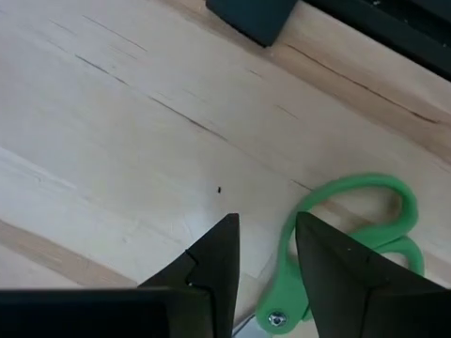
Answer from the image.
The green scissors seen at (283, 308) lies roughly 0.042m from the fingertips.
